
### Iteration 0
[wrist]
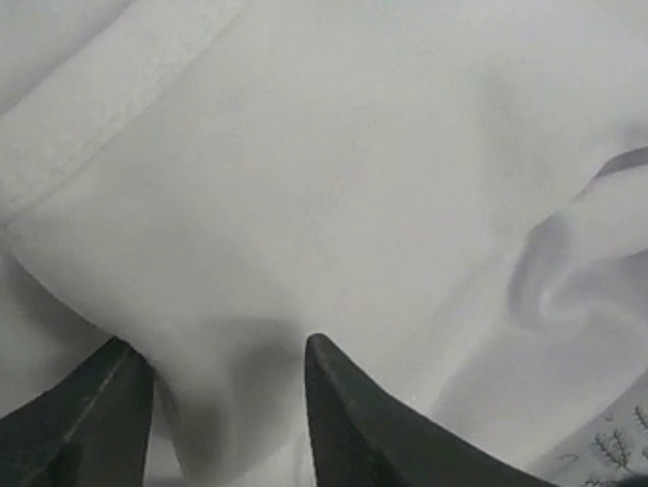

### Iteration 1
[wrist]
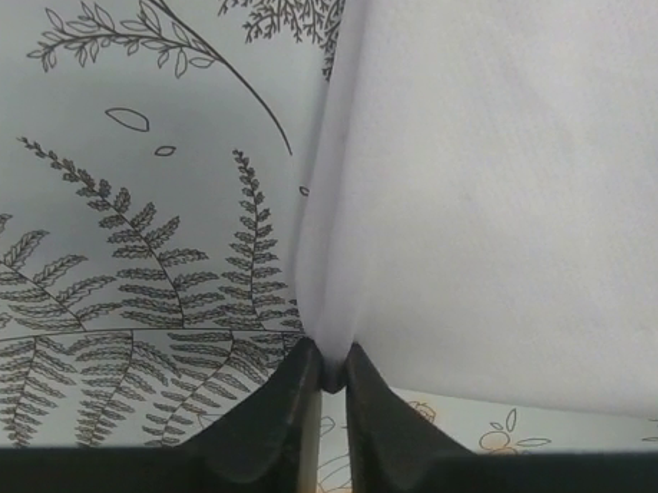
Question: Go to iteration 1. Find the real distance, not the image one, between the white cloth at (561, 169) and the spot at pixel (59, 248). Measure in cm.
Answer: 11.5

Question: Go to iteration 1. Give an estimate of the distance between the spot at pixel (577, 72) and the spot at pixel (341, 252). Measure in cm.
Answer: 6.3

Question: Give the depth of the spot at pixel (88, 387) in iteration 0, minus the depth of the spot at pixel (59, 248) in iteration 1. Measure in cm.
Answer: -2.4

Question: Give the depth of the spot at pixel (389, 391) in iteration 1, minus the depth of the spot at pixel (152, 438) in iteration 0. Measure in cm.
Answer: -5.0

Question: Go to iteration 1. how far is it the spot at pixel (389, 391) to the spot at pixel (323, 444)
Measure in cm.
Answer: 7.4

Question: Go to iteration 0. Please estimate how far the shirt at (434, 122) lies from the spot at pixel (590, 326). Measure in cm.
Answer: 7.7

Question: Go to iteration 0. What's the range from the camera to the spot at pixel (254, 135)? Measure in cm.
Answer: 14.0

